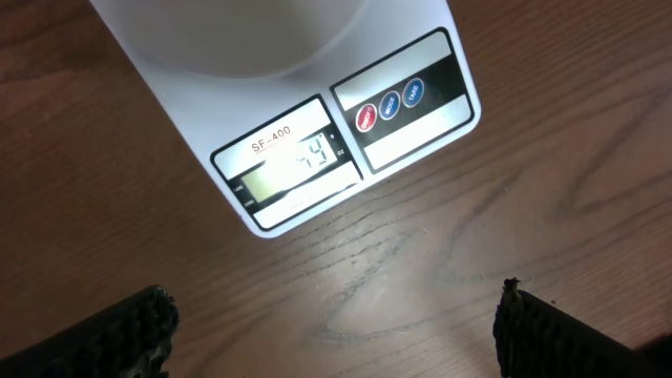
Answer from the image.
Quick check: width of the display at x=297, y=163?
roughly 21 millimeters

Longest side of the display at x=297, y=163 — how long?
51 millimeters end to end.

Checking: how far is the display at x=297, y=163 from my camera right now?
Maybe 189 millimeters.

